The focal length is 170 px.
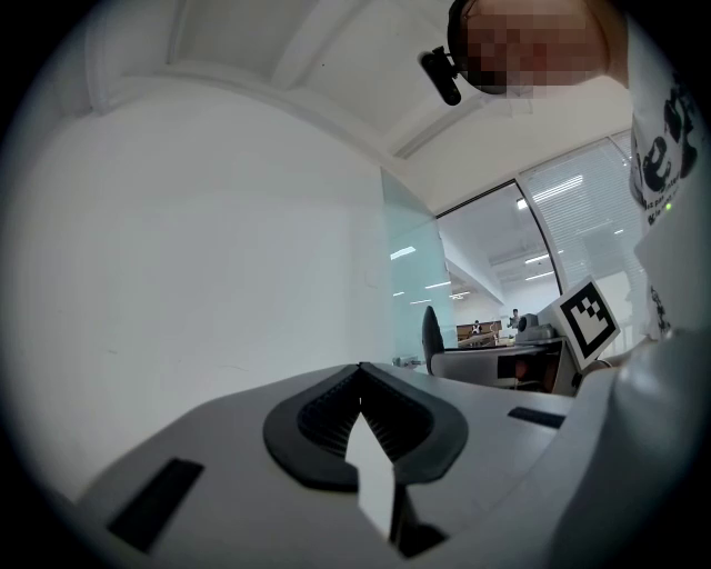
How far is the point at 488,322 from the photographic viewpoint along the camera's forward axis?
4.355 metres

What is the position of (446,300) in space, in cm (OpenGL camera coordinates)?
(72.6, -13.4, -127.2)

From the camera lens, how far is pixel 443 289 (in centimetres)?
128.4

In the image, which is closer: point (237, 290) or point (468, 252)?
point (237, 290)

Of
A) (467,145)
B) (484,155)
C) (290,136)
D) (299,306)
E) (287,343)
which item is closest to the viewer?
(287,343)

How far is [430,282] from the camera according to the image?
3.781 feet

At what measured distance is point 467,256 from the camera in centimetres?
309.1

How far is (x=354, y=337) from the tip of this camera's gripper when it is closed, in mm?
681

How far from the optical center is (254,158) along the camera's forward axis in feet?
2.029

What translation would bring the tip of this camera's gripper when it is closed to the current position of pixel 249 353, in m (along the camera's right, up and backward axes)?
(-0.366, -0.180, -0.371)

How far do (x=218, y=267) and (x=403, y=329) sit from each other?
849mm

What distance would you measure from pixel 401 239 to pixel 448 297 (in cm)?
68.6

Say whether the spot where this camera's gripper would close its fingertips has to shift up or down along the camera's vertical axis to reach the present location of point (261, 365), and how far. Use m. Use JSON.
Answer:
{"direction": "down", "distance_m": 0.222}

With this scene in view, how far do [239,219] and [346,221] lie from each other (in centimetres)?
53.5

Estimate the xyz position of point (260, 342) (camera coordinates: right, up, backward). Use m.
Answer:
(-0.331, -0.201, -0.513)

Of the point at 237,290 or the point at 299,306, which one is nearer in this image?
the point at 237,290

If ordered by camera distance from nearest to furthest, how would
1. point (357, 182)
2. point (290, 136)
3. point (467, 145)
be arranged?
point (290, 136), point (357, 182), point (467, 145)

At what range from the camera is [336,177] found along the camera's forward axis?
0.933 m

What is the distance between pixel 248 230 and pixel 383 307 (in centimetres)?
75.3

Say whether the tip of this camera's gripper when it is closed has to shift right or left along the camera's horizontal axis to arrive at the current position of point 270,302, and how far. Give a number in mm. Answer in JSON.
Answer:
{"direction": "left", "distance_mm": 321}

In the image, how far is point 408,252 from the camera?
1.046 meters

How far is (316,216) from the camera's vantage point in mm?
777

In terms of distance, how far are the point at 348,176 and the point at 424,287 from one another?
0.910 metres

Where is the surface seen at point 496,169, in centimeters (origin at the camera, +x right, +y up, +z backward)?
(129.0, 106.8, -110.7)

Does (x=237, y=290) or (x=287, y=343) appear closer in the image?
(x=237, y=290)

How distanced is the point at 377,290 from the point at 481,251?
4.911 meters

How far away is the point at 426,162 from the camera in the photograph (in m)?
1.767
